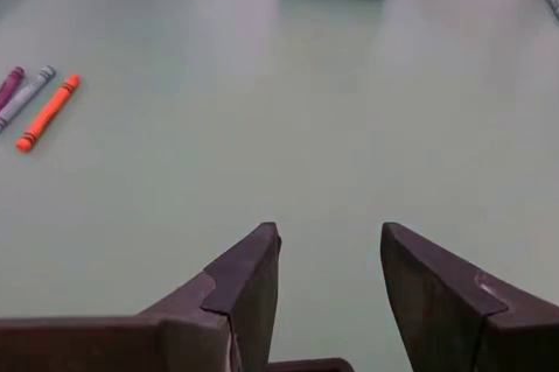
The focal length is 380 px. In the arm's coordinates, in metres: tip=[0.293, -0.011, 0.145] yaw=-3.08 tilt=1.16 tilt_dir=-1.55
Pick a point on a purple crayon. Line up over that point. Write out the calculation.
Purple crayon: at (2, 97)
Where the gripper would land: (301, 364)
Gap right in the picture ≈ -0.239 m
Gap up in the picture ≈ 0.195 m
Picture right, in the arm's axes = (cos(yaw), sin(yaw)) = (cos(-3.08), sin(-3.08)) = (-0.998, -0.062)
Picture up, in the arm's axes = (-sin(yaw), cos(yaw)) = (0.062, -0.998)
Move = gap right × picture right + gap up × picture up = -0.239 × (-0.998, -0.062) + 0.195 × (0.062, -0.998) = (0.251, -0.180) m
Goal = tip + move = (0.293, -0.011) + (0.251, -0.180) = (0.544, -0.191) m
Length of the move = √(0.251² + (-0.180)²) = 0.309 m
Lined up to begin with (within 0.02 m)? 0.309 ≥ 0.02, so no
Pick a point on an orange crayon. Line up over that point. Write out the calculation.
Orange crayon: at (26, 142)
Where the gripper would land: (301, 364)
Gap right in the picture ≈ -0.199 m
Gap up in the picture ≈ 0.148 m
Picture right, in the arm's axes = (cos(yaw), sin(yaw)) = (cos(-3.08), sin(-3.08)) = (-0.998, -0.062)
Picture up, in the arm's axes = (-sin(yaw), cos(yaw)) = (0.062, -0.998)
Move = gap right × picture right + gap up × picture up = -0.199 × (-0.998, -0.062) + 0.148 × (0.062, -0.998) = (0.208, -0.135) m
Goal = tip + move = (0.293, -0.011) + (0.208, -0.135) = (0.501, -0.146) m
Length of the move = √(0.208² + (-0.135)²) = 0.248 m
Lined up to begin with (within 0.02 m)? 0.248 ≥ 0.02, so no
